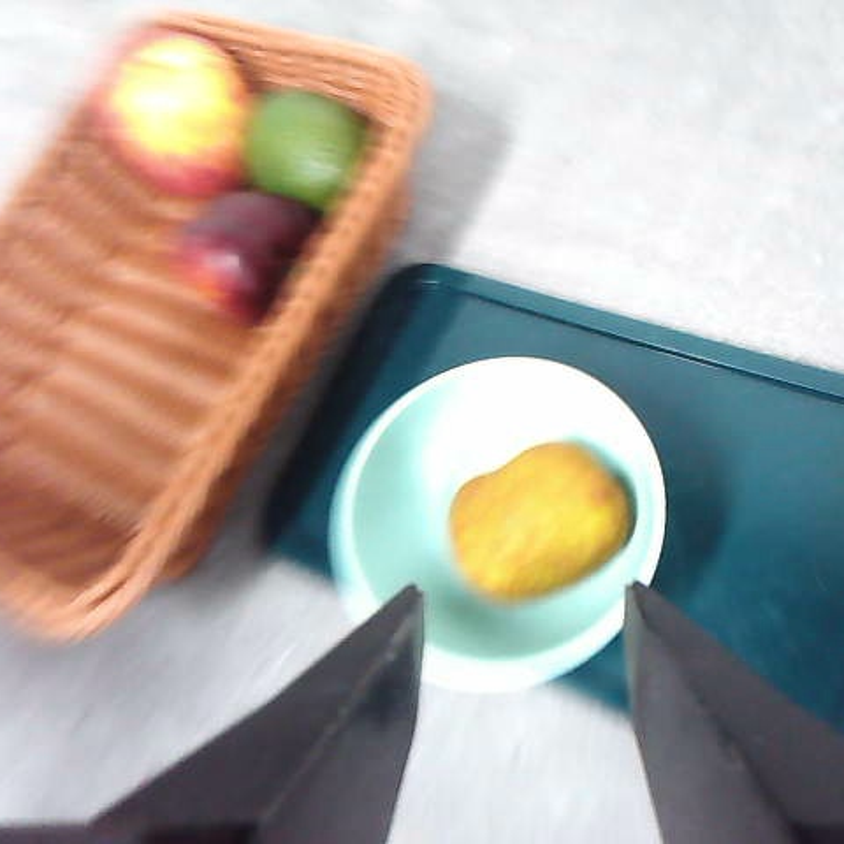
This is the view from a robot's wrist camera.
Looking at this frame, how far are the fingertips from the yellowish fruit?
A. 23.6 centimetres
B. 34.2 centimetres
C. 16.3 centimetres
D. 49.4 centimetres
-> C.
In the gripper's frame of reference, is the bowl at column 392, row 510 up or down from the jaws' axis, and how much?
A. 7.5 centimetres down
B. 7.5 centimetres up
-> A.
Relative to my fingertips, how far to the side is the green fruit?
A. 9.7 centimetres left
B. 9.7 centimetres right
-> A.
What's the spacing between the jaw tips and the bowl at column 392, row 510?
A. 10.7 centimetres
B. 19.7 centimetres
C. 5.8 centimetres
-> B.
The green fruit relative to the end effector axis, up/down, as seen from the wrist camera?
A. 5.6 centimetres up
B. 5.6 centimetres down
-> A.
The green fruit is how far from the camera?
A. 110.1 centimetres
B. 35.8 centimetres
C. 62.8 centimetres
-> B.
